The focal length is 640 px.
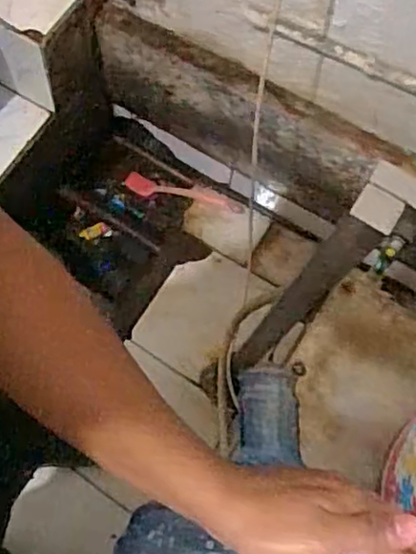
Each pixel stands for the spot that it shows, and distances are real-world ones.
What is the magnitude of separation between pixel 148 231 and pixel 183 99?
1.442 feet

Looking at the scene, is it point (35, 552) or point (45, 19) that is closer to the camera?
point (45, 19)

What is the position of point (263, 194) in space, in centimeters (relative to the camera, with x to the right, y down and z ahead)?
(13.1, -20.1, 154.0)

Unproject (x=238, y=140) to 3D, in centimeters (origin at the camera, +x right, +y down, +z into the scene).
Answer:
(6.5, -30.0, 138.9)

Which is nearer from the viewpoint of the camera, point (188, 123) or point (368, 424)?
point (368, 424)

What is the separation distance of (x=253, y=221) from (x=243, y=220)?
0.024 m

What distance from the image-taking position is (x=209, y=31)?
1.177 meters

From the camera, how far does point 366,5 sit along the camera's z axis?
0.948 m

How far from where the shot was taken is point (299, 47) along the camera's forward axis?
1.093 metres

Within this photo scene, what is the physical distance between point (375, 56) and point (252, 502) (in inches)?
31.72

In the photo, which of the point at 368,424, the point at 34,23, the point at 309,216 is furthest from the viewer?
the point at 309,216

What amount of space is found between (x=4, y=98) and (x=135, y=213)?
0.525 metres

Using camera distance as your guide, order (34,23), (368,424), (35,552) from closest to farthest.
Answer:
(368,424), (34,23), (35,552)

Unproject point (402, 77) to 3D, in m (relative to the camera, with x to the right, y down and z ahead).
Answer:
(0.307, -0.319, 1.029)

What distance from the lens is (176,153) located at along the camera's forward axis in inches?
62.11

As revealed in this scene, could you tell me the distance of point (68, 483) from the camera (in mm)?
1386

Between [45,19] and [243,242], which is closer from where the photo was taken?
[45,19]

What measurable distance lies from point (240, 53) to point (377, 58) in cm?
27.9

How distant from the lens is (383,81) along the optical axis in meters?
1.060

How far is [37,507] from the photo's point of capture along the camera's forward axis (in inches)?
53.56

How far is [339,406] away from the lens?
761 millimetres

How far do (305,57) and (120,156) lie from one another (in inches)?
28.47

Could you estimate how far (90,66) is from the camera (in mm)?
1352
